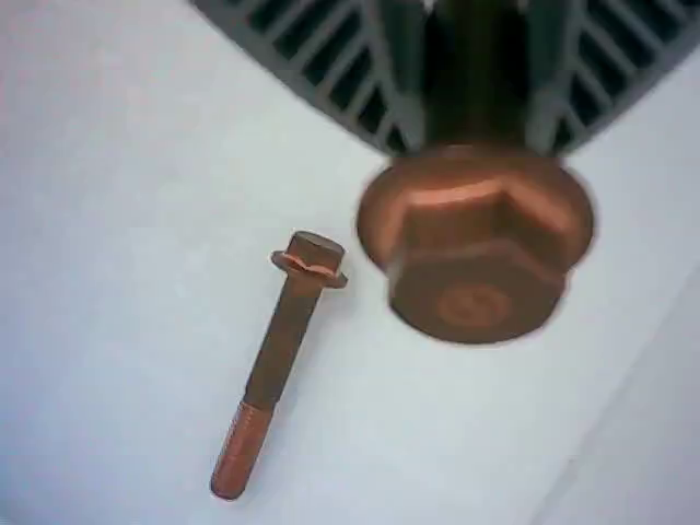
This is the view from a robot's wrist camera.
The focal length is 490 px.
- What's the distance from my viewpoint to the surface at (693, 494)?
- 0.258 m
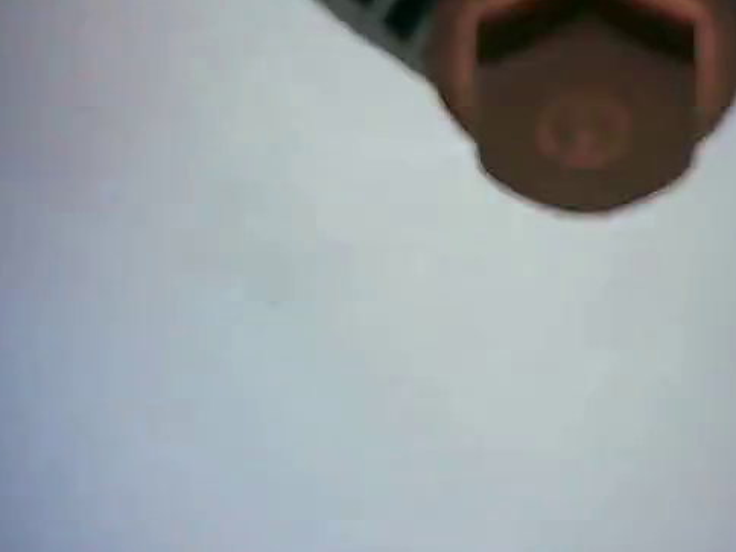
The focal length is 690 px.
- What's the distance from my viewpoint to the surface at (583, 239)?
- 0.270 m
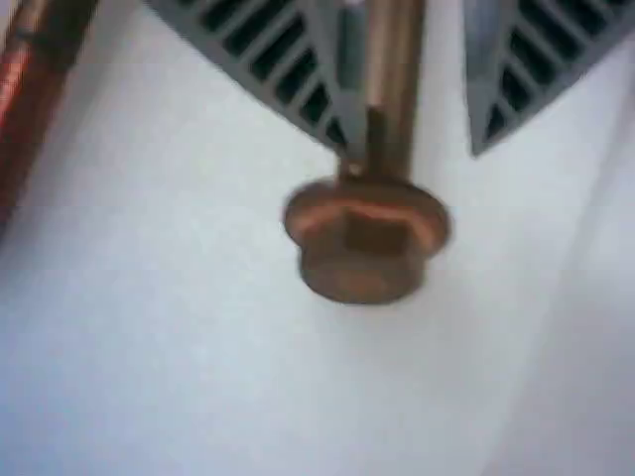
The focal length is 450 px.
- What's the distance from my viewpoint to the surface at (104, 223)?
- 0.149 m
